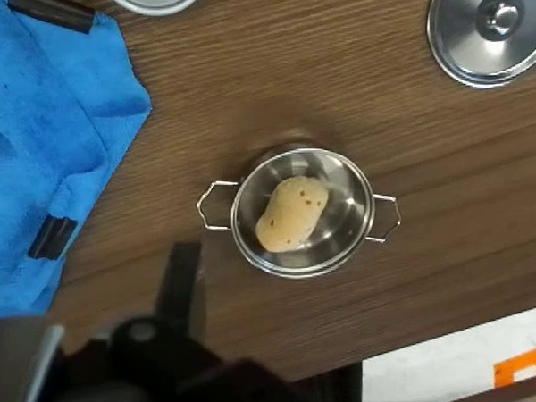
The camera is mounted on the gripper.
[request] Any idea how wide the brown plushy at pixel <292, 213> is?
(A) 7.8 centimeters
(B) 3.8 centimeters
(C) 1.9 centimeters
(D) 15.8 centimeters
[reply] B
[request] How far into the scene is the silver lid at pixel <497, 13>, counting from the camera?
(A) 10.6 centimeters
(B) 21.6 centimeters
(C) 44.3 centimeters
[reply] C
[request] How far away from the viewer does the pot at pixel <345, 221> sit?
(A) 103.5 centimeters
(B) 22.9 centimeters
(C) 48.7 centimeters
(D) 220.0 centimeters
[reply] C
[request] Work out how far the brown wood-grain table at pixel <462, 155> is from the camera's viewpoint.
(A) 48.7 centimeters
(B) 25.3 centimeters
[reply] A
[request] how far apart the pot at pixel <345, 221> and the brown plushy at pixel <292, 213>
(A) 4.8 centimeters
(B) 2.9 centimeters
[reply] A
